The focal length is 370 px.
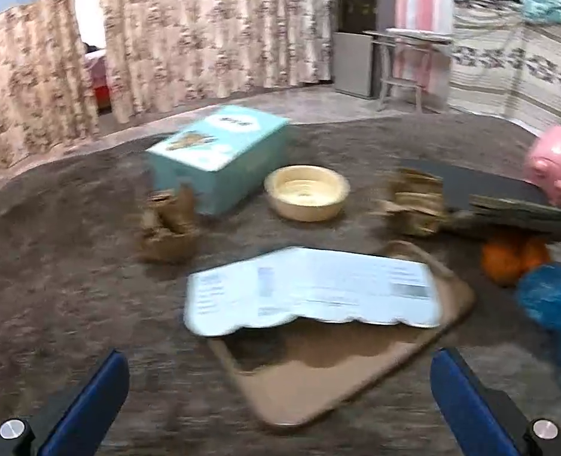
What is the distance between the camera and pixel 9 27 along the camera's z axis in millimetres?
1383

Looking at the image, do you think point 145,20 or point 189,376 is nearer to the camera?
point 189,376

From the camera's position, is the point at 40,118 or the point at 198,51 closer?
the point at 40,118

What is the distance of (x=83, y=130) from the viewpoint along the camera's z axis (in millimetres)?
1953

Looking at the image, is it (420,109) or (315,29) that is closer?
(420,109)

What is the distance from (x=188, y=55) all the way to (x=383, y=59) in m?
1.380

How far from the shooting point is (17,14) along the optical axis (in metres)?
1.372

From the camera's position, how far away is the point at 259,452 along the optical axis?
13.6cm

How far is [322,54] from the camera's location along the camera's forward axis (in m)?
2.775

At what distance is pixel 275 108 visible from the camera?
236.3cm

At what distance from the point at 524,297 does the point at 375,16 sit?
2.716 m

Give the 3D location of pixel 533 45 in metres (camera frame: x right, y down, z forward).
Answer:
(1.304, -0.967, 1.412)

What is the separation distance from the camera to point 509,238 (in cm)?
21.3

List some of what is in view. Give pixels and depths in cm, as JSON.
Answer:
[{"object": "cream bowl", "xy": [308, 192], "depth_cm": 30.0}, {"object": "white paper sheet", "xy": [314, 297], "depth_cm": 18.2}, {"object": "teal box", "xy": [218, 156], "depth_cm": 27.4}, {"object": "brown rug", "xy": [98, 288], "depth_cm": 22.0}]

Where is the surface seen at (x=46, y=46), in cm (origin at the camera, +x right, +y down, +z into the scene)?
(-128.9, -103.1, 157.6)

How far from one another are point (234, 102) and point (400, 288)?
2.497 metres

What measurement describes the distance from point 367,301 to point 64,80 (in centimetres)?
220.0

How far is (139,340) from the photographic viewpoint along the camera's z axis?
187 mm
